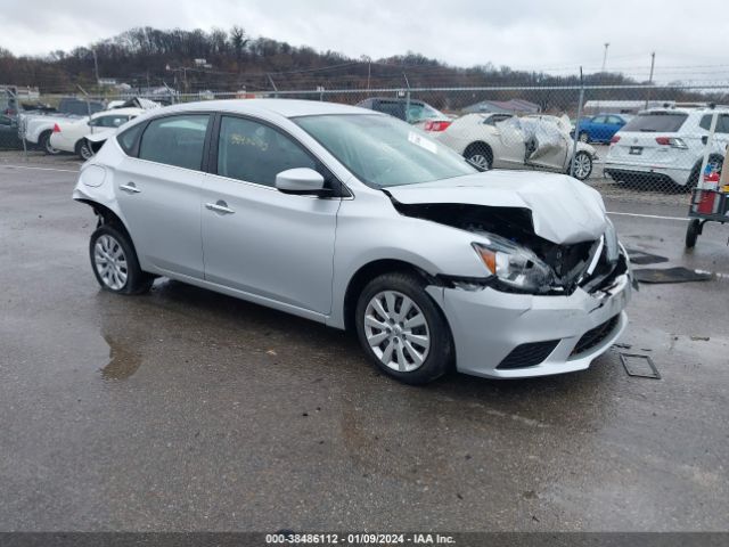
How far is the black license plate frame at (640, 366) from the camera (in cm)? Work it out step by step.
Endpoints: (620, 353), (660, 379)
Actual size ≈ 31.3 cm
Size in pixels = √((660 − 620)² + (379 − 353)²) = 48 px
Focal length ≈ 610 px
Distance = focal length × actual size / size in pixels = 610 × 31.3 / 48 = 397.8 cm
